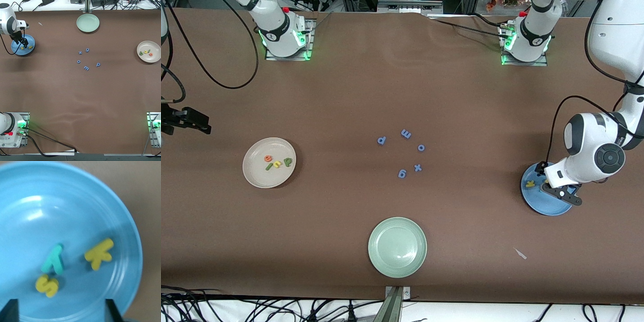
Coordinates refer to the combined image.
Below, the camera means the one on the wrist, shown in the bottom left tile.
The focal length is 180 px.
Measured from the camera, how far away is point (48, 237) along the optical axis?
7.10 inches

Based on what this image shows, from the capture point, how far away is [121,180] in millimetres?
176

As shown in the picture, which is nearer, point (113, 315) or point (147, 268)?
point (113, 315)

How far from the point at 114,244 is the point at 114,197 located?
0.048 m

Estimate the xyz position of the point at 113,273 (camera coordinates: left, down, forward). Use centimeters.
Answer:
(-3.5, 3.4, 19.0)

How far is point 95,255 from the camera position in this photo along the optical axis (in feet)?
0.592

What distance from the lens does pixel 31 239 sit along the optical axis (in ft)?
0.591

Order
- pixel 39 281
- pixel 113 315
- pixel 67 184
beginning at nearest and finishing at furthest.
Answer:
pixel 113 315
pixel 67 184
pixel 39 281

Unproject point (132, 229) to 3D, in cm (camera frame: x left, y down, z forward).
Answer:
(-5.0, -1.1, 17.2)

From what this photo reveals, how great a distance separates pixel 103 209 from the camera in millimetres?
171

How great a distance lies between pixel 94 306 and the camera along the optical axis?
0.648 ft

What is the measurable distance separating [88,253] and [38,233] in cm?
5.5

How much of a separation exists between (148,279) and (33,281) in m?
0.131

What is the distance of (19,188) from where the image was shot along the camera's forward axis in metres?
0.164

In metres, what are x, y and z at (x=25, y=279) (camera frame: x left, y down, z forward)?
(0.060, 0.041, 0.190)

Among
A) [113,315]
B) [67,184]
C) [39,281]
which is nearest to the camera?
[113,315]

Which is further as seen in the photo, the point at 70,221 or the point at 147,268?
the point at 147,268

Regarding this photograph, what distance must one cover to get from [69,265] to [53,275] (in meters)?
0.021

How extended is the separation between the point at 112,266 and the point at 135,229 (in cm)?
4.6

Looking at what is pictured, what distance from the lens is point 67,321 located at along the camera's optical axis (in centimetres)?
20.0

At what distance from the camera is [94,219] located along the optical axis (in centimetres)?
17.6

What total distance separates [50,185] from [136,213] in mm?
93

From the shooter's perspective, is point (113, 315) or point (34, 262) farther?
point (34, 262)
